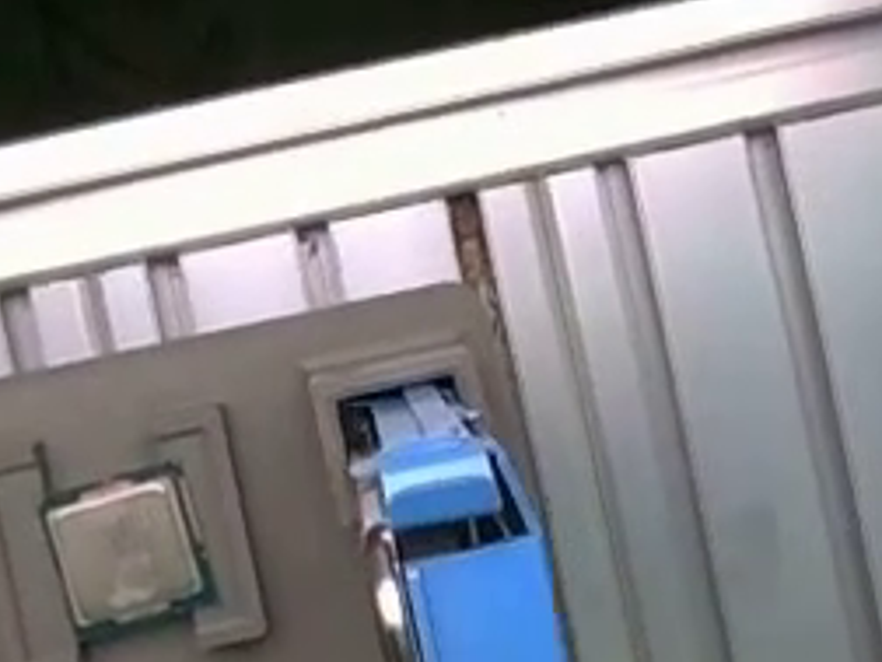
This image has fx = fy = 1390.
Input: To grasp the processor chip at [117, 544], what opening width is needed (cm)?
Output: Around 3.4 cm
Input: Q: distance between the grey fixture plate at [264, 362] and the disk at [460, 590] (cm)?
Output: Around 15.7 cm
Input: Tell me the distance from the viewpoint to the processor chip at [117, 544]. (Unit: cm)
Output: Around 34.0 cm
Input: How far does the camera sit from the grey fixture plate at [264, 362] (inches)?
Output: Around 13.9 in
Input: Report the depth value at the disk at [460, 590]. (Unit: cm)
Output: Around 20.1 cm
